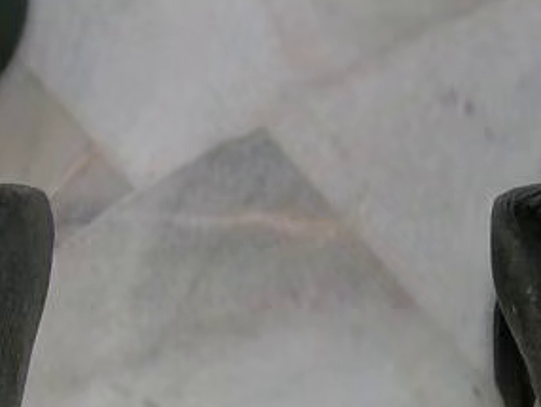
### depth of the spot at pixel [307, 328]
0.670 m

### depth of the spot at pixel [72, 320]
0.722 m

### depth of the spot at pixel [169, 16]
0.681 m

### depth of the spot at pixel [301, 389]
0.675 m

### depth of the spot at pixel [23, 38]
0.717 m

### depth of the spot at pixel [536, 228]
0.090 m

